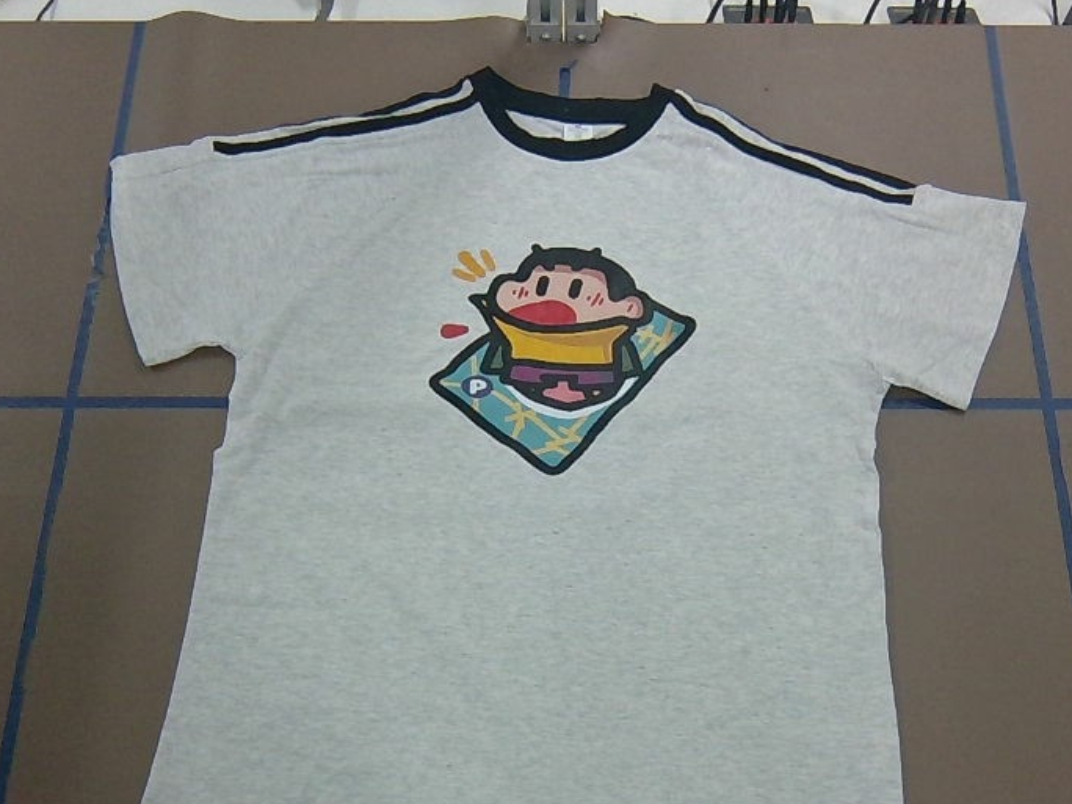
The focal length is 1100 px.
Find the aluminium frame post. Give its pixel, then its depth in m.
(561, 5), 0.987 m
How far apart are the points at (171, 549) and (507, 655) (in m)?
0.278
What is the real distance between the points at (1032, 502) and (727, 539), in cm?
24.6
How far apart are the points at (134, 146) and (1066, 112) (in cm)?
85.3
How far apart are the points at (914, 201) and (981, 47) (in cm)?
19.9
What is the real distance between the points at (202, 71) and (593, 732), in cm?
71.0
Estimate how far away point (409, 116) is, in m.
0.991
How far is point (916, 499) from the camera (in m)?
0.870
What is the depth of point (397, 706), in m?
0.804
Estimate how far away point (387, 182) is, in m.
0.974
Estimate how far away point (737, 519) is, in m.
0.858
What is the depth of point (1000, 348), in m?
0.925
